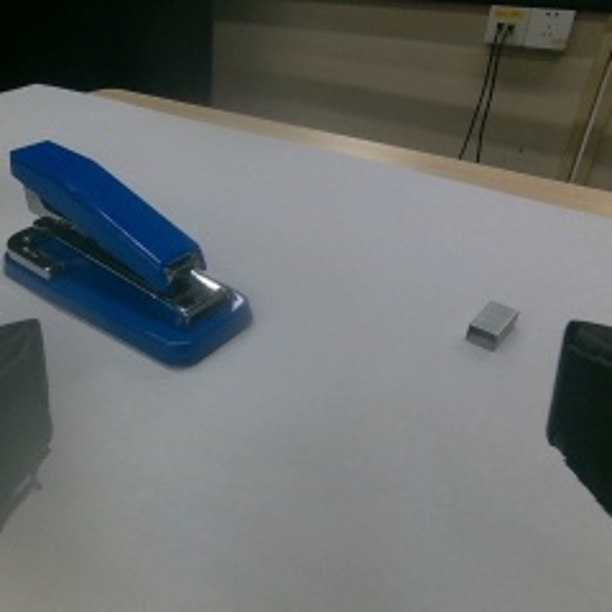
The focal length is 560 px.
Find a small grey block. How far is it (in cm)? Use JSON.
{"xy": [493, 325], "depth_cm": 23.1}
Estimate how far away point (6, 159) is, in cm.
42.8
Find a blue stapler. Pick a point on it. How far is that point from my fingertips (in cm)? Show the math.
Where the fingertips would meet: at (290, 337), depth ~ 11.2 cm
Blue stapler: at (103, 256), depth ~ 25.1 cm
Ahead = object depth - fingertip depth = 25.1 - 11.2 = 13.9 cm
Right of the fingertips ~ -7.4 cm
Down from the fingertips ~ -2.9 cm
Distance = sqrt(ahead**2 + right**2 + down**2) = sqrt(13.9**2 + (-7.4)**2 + (-2.9)**2) = 16.0 cm
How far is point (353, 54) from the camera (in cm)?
144.1
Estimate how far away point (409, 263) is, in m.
0.288
